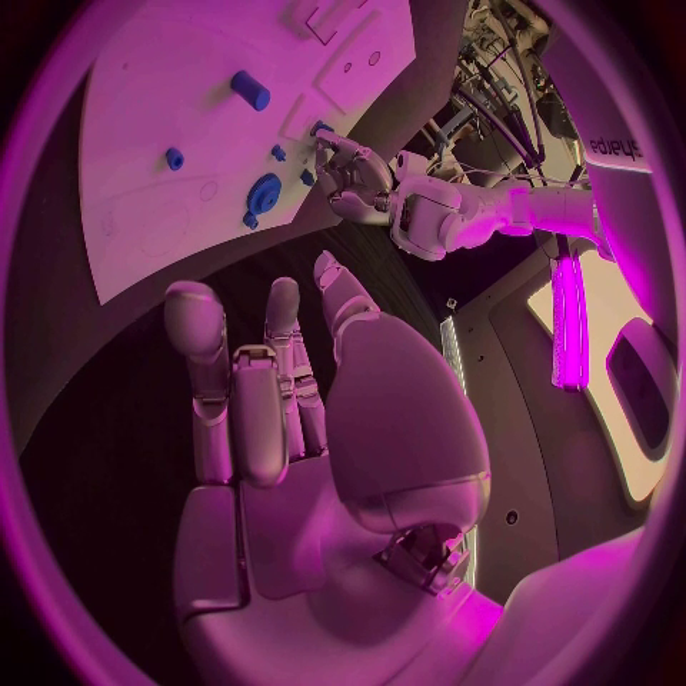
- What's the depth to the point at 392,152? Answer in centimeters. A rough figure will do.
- Looks like 51 centimeters.
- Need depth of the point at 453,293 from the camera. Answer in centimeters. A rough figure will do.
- Close to 257 centimeters.
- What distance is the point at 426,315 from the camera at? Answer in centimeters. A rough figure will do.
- About 254 centimeters.
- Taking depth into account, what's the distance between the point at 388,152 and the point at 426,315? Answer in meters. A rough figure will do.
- Just about 2.34 meters.
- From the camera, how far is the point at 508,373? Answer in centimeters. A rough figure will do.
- That's 138 centimeters.
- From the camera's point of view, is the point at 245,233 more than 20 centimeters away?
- Yes
